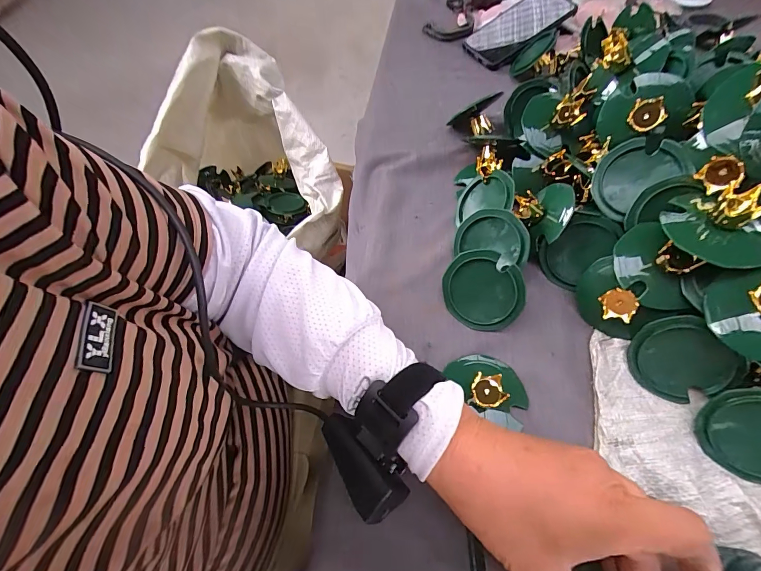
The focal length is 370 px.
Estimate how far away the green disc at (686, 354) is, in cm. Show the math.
Edges: (626, 362), (747, 362)
Real size: about 10.1 cm
Size in the image = 747 - 626 = 121 px
Depth = focal length * real size / size in the image = 370 * 10.1 / 121 = 30.9 cm
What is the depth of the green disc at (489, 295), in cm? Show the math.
Edges: (442, 291), (526, 291)
Real size: about 7.7 cm
Size in the image = 526 - 442 = 84 px
Depth = focal length * real size / size in the image = 370 * 7.7 / 84 = 33.9 cm
